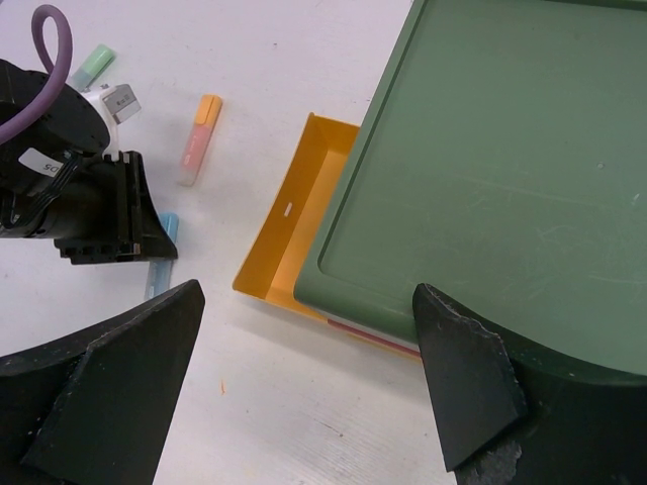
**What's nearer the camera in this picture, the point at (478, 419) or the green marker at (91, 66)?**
point at (478, 419)

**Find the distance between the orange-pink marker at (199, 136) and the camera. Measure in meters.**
0.464

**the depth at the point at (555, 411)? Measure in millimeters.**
61

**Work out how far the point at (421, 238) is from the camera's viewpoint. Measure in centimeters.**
16.6

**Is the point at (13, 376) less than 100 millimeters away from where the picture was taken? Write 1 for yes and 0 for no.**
1

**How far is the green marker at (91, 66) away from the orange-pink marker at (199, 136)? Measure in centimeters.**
21.6

